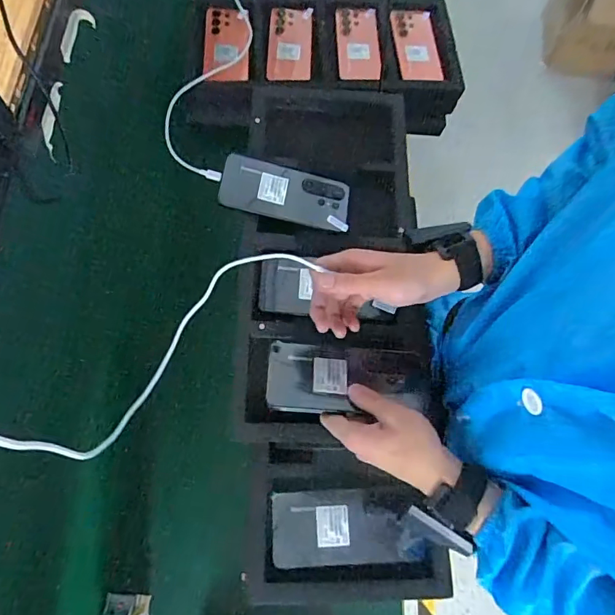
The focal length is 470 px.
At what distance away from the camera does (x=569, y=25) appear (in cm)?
134.1

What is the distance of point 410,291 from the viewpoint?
44.0 cm

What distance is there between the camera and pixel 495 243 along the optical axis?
0.442 m

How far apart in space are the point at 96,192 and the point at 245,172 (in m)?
0.183

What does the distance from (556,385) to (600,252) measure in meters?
0.095

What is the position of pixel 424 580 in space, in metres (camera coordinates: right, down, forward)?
(0.126, 0.293, 0.524)

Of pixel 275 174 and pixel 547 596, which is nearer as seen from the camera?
pixel 547 596

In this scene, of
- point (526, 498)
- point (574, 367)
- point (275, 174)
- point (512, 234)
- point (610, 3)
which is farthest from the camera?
point (610, 3)

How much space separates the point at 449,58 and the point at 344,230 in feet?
1.505

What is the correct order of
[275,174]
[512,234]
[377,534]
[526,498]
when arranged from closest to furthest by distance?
[526,498] → [512,234] → [377,534] → [275,174]

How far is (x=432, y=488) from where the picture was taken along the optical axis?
41.5cm

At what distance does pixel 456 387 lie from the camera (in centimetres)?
47.5

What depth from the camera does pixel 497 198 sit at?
44.3 centimetres

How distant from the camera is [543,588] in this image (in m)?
0.366

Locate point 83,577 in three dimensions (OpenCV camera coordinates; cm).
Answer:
(-29.2, 34.9, 62.9)

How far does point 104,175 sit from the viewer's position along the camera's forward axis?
0.540m

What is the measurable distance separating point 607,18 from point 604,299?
146.2cm

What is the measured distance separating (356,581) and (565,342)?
0.359 metres

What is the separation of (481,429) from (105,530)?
523mm

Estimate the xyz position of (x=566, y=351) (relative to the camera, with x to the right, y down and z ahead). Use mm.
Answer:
(179, 29, 328)

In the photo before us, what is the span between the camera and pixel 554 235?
0.364 meters

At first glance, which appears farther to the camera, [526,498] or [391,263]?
[391,263]
